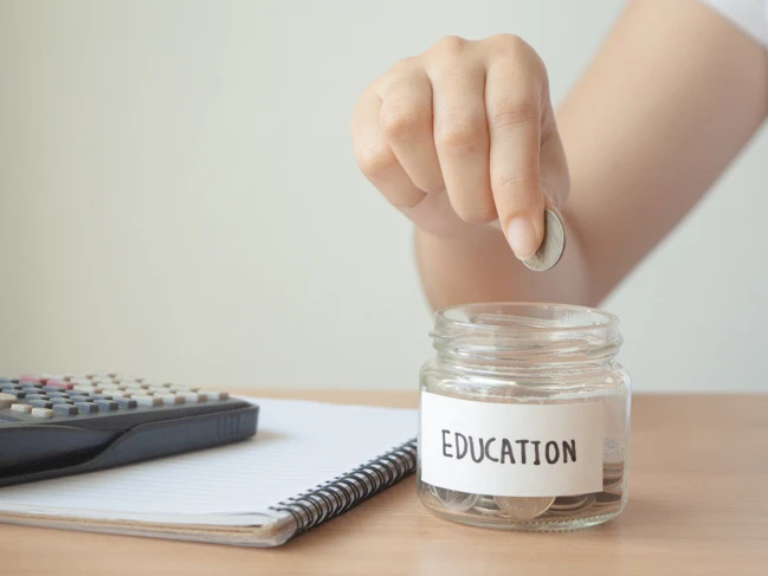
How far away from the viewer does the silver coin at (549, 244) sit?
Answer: 21.4 inches
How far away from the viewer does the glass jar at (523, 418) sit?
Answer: 19.9 inches
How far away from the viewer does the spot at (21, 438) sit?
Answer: 20.7 inches
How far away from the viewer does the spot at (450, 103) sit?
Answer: 22.0 inches
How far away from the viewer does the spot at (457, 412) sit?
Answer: 20.2 inches
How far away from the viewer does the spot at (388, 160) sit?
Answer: 22.9 inches
